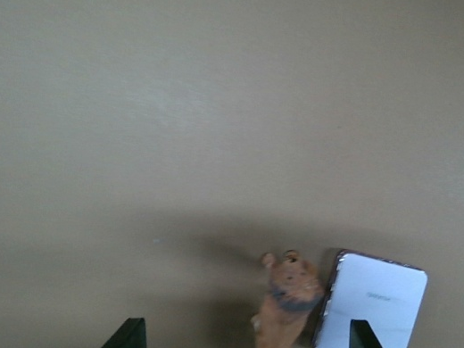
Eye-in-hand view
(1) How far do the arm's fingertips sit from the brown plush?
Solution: 5.1 cm.
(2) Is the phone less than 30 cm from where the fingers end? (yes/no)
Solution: Yes.
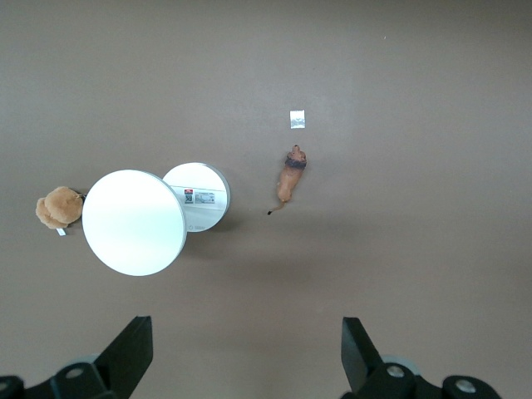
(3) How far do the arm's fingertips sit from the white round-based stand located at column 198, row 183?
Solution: 40.6 cm.
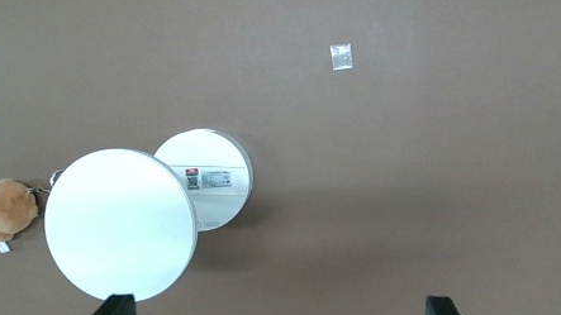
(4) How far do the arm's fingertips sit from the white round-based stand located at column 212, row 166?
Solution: 42.0 cm.
